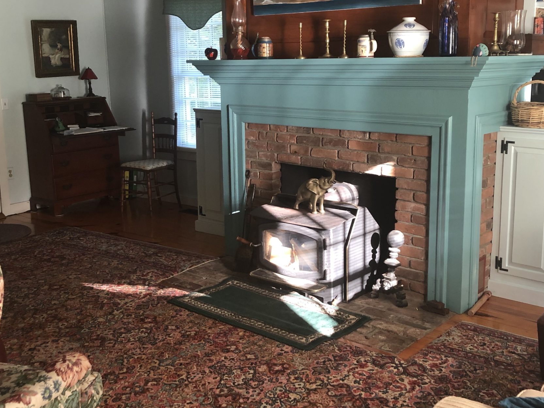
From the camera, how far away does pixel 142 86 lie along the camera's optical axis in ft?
21.8

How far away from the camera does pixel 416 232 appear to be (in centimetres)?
384

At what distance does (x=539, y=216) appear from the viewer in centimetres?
370

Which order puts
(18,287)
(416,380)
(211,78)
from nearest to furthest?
(416,380)
(18,287)
(211,78)

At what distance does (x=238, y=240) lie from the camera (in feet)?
14.1

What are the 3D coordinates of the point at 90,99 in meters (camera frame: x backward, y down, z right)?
(-6.53, -1.06, -1.84)

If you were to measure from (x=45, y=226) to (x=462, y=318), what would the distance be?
12.4ft

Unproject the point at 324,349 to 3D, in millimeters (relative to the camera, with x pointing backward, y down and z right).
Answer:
(-3299, 729, 262)

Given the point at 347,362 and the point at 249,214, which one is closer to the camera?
the point at 347,362

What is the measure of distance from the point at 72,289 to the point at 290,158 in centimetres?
166

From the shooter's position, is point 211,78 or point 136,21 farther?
point 136,21

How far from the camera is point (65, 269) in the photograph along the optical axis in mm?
4578

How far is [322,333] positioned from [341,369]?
1.25ft

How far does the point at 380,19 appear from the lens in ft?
12.5

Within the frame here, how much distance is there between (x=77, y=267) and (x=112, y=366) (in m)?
1.61

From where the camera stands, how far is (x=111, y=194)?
6.58m

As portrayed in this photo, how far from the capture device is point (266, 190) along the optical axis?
4.56 m

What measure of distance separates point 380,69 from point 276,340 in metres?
1.61

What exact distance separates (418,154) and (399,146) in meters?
0.13

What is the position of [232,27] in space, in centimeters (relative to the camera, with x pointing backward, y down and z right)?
(-442, -121, -27)

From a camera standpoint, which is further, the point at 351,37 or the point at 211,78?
the point at 211,78

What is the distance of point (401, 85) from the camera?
365cm

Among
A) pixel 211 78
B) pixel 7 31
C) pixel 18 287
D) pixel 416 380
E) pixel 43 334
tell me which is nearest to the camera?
pixel 416 380
